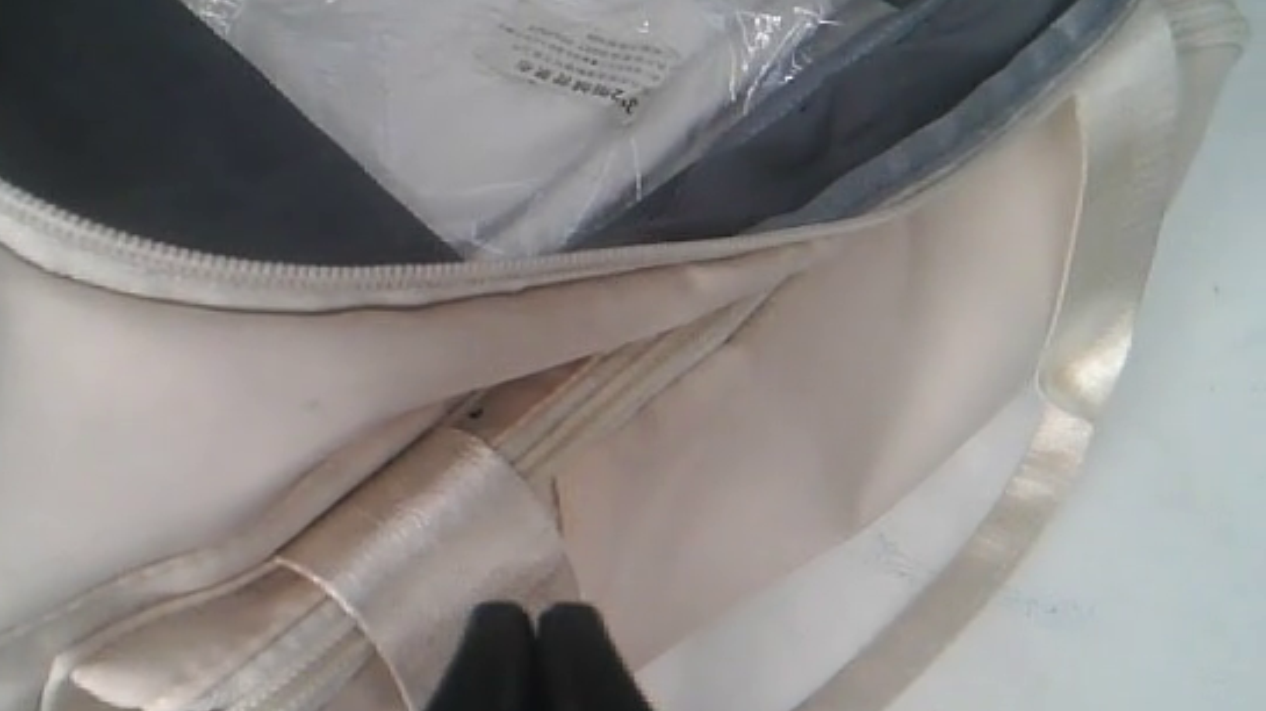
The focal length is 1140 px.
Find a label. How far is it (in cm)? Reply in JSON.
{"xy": [572, 56], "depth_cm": 35.5}
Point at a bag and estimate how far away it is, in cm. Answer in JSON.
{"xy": [175, 444], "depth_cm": 14.7}
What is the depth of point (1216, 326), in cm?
40.6
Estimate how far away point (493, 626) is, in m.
0.108
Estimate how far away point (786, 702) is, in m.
0.324
